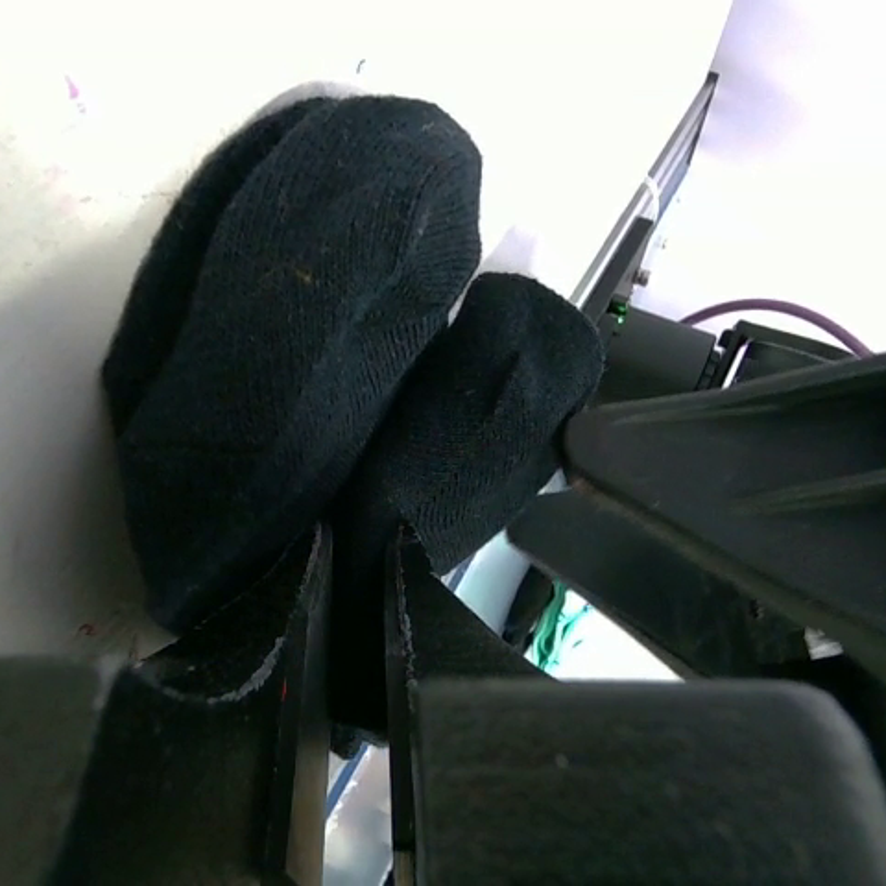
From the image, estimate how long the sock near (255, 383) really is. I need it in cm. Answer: 7.1 centimeters
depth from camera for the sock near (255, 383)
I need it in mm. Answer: 90 millimeters
